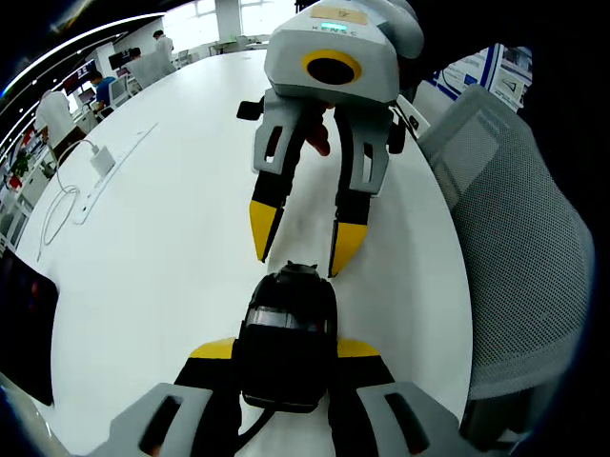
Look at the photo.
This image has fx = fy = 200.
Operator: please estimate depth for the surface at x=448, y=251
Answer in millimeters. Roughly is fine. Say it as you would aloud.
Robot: One hundred ninety-three millimetres
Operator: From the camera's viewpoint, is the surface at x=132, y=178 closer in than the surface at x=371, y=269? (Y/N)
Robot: N
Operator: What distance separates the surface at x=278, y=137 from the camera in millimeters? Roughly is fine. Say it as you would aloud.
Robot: One hundred twenty-seven millimetres
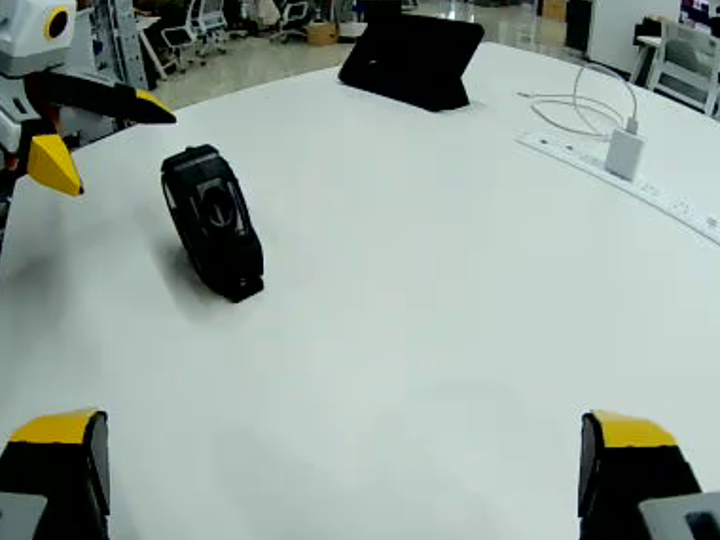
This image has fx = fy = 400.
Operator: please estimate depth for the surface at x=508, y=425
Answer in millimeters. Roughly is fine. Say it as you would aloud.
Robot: One hundred eighty-seven millimetres
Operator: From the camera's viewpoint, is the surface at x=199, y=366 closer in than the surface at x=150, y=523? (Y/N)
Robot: N
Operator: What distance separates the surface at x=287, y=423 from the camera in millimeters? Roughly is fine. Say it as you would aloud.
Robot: One hundred ninety-three millimetres
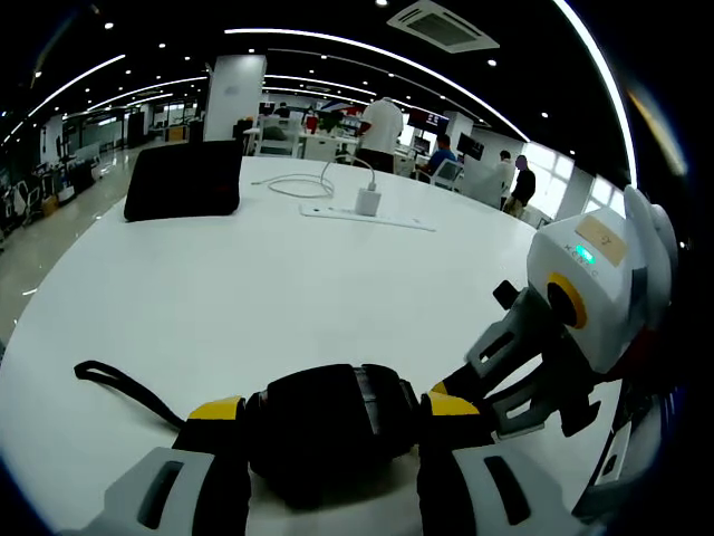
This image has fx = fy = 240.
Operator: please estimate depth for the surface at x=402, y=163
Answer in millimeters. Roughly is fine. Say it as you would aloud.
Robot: Three thousand one hundred fifty millimetres
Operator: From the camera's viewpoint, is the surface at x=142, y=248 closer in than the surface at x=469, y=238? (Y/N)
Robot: Y
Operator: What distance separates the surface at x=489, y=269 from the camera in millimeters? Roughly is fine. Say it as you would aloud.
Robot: Four hundred thirteen millimetres
